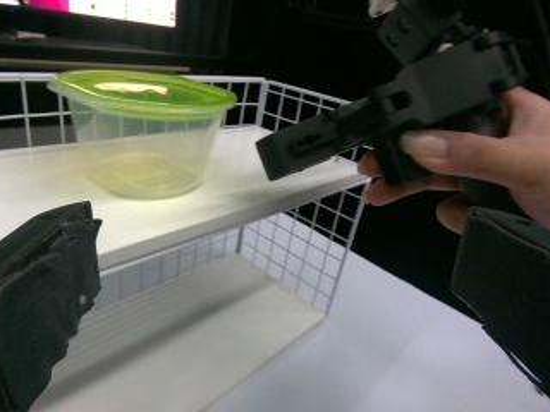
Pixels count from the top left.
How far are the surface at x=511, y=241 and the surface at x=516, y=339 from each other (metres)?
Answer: Just about 0.021 m.
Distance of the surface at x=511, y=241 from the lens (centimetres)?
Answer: Depth: 8.5 cm.
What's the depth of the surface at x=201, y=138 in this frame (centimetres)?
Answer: Looks like 22.6 cm.
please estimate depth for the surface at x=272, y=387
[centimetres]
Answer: Close to 35.9 cm.
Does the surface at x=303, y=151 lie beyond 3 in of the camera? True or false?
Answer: True.
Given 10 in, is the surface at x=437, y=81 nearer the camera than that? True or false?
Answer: True.
